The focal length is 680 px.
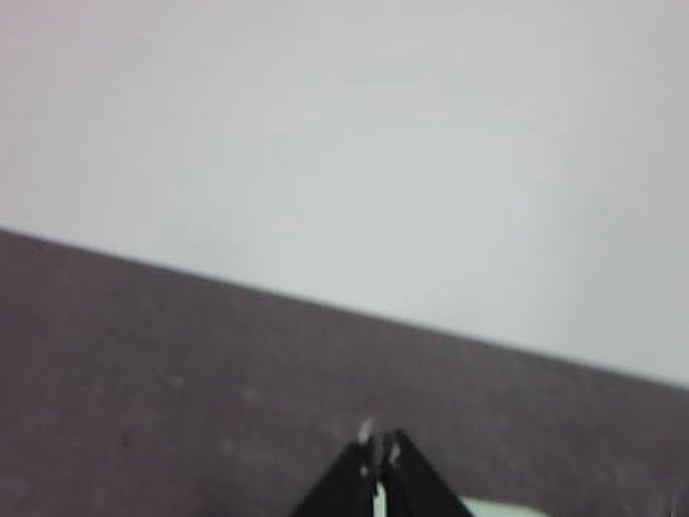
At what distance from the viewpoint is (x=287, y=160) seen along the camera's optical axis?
726mm

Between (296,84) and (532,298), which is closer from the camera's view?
(296,84)

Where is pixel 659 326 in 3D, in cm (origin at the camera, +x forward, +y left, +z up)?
(87.0, -41.1, -8.9)

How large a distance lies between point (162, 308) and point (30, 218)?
0.176m

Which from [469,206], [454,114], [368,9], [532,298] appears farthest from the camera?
[532,298]

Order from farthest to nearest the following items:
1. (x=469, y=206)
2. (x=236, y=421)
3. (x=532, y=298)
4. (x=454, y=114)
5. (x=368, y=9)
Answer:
(x=532, y=298)
(x=469, y=206)
(x=454, y=114)
(x=368, y=9)
(x=236, y=421)

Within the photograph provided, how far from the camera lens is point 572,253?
806 millimetres

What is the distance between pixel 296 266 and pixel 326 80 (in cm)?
21.2

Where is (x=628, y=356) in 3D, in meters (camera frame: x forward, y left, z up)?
(0.889, -0.378, -0.131)

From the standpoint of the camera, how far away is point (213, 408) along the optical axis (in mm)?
584

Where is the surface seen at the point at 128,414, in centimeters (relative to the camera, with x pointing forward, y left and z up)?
(54.7, 17.1, -12.4)

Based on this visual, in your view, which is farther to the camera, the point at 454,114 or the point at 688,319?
the point at 688,319

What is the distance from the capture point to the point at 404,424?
25.34 inches

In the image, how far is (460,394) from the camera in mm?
719

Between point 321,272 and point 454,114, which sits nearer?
point 454,114

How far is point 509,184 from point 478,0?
0.196 m

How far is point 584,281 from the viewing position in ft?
2.710

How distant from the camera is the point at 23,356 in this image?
56.8 cm

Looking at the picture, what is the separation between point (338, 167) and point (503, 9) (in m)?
0.226

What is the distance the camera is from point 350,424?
2.031ft

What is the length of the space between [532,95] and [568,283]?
0.794ft

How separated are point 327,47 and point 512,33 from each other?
0.185m

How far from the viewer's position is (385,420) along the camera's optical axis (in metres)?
0.639
